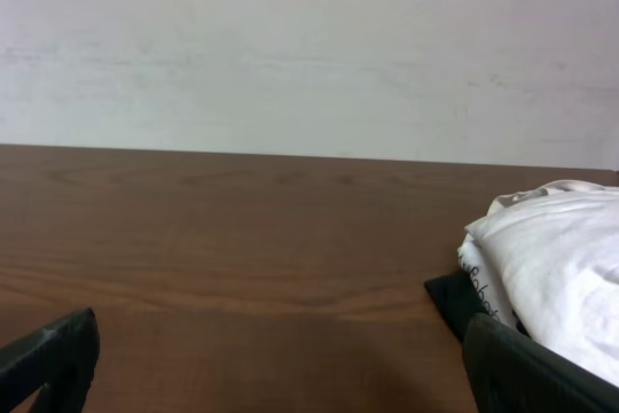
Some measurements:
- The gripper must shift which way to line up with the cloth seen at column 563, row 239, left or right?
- Relative to the gripper, the cloth seen at column 563, row 239 is on the right.
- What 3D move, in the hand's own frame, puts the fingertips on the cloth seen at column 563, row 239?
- In the end effector's own frame, reaching the cloth seen at column 563, row 239 takes a move of 181 mm to the right, 48 mm down and 137 mm forward.
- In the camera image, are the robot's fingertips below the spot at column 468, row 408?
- No.
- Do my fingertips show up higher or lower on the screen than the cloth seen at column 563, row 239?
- The fingertips are lower in the shot.
